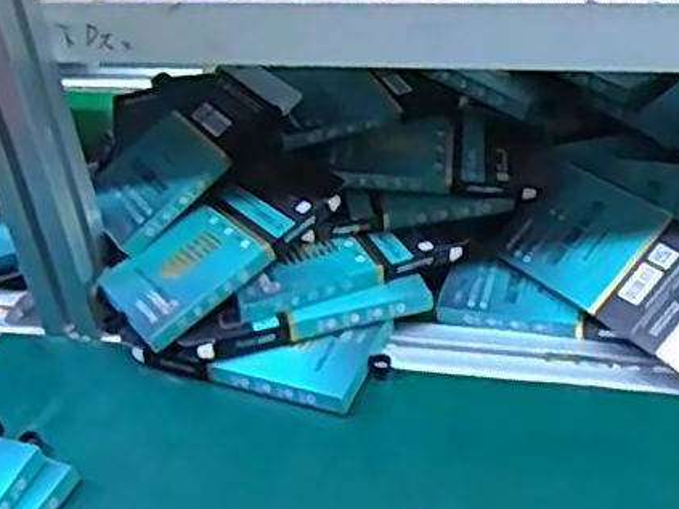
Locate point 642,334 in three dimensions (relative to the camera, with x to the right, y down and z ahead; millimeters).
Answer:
(170, 44, 522)

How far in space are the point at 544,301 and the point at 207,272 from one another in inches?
8.13

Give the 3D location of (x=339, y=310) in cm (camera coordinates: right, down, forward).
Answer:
(0.0, 3.2, 56.6)

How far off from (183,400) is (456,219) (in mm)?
206

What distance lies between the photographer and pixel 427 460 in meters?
0.502

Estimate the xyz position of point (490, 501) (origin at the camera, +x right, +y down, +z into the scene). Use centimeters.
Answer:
(7.6, 12.2, 47.6)

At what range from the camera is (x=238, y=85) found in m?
0.617

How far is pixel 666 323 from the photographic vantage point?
1.695ft

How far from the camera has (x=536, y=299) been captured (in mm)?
572

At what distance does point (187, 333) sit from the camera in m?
0.553

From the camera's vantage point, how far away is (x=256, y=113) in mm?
607

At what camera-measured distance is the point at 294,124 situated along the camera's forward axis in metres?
0.614

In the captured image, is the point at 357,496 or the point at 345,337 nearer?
the point at 357,496

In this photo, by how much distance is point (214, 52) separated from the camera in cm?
52.0

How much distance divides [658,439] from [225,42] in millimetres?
317

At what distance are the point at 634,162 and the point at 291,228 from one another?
0.757 feet

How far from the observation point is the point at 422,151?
619 millimetres

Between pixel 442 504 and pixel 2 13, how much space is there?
34.2 centimetres

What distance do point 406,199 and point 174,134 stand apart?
164mm
